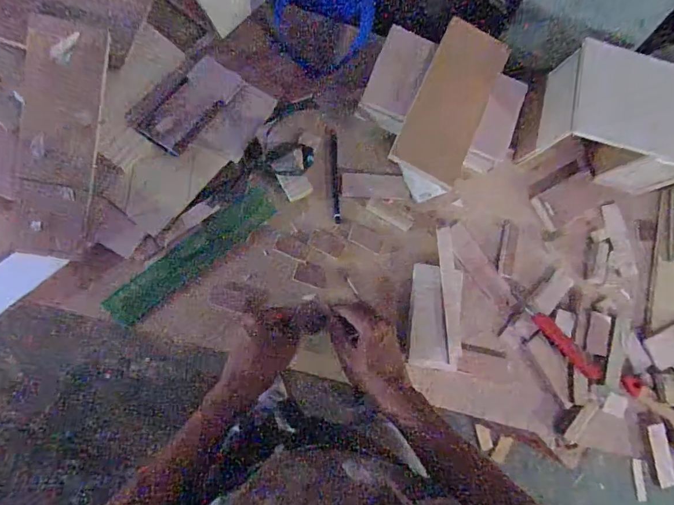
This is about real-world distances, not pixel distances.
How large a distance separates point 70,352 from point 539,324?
58.1cm

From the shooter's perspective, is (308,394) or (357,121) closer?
(308,394)

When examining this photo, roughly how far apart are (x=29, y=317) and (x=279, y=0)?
0.526 m

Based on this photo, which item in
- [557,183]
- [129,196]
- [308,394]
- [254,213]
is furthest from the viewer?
[557,183]

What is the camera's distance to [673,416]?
1.958 ft

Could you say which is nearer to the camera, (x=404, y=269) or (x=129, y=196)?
(x=129, y=196)

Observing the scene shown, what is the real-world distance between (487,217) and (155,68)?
0.489m

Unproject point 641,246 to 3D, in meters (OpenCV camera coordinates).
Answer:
(0.463, -0.008, 0.639)

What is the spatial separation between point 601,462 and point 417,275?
1.186 feet

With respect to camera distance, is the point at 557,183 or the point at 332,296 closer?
the point at 332,296

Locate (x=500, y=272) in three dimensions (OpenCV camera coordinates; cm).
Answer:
(23.4, 2.9, 59.5)

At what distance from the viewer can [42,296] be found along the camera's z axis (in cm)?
47.0

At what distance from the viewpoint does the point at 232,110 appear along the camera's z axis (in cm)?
53.4

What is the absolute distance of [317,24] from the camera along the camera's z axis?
1.943 feet

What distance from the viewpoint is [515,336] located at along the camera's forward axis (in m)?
0.582

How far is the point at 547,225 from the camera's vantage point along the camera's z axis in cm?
61.7

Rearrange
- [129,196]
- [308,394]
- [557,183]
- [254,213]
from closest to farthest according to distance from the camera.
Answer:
[308,394] < [129,196] < [254,213] < [557,183]

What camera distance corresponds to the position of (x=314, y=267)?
1.817 ft

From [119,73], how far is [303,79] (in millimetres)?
236

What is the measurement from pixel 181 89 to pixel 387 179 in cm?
30.1

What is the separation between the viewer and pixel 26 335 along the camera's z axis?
411 mm

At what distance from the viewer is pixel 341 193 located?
0.578 meters

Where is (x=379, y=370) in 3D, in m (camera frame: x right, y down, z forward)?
(0.046, 0.128, 0.445)
